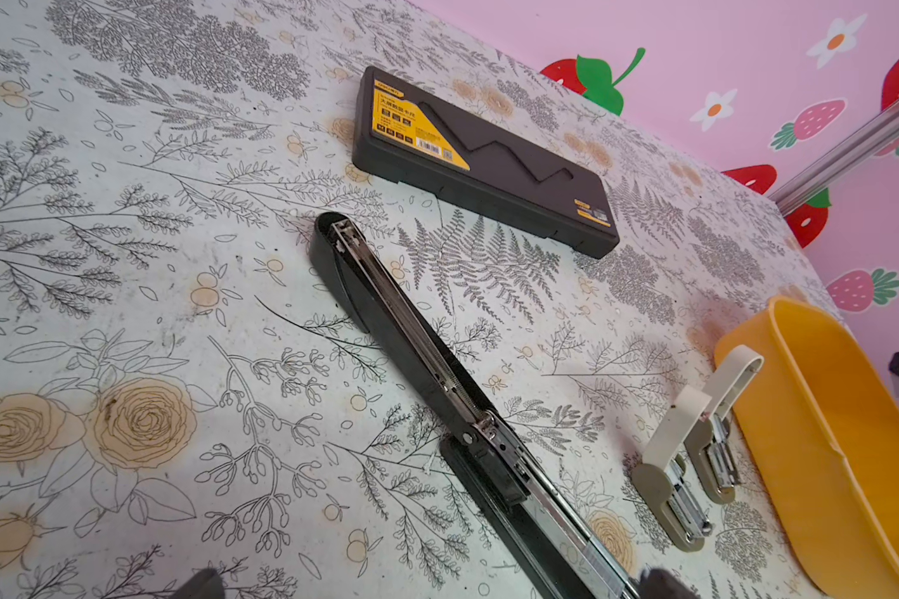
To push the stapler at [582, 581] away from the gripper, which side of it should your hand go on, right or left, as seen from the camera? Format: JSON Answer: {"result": "left"}
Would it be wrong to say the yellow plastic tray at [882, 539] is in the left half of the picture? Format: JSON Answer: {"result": "yes"}
